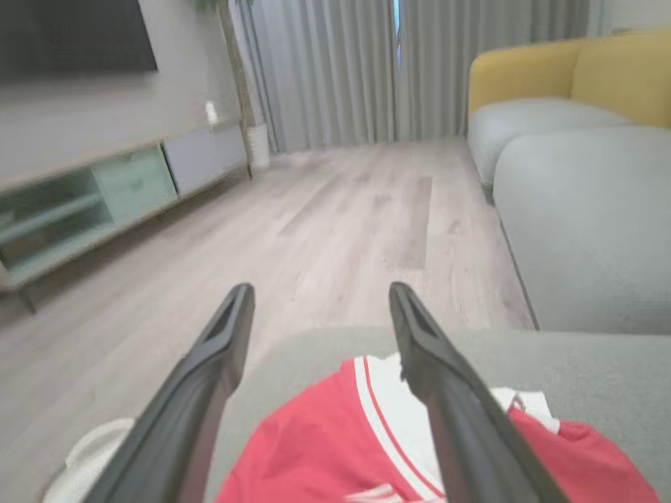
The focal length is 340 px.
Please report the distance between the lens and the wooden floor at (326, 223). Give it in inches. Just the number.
68.6
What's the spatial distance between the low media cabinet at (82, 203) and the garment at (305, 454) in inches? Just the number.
69.1
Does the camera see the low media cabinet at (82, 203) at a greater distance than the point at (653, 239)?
Yep.
